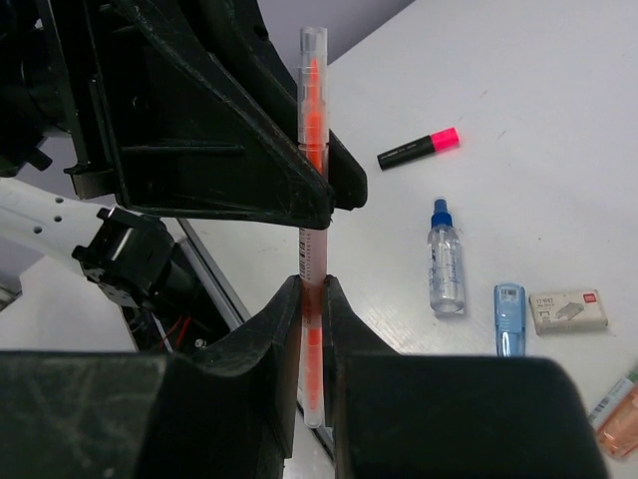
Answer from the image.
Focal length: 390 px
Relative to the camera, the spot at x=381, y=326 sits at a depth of 39.5 cm.
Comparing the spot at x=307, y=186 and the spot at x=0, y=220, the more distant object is the spot at x=0, y=220.
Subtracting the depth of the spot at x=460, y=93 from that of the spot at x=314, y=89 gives -43.6 cm.
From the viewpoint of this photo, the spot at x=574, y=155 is 43.3 cm away.
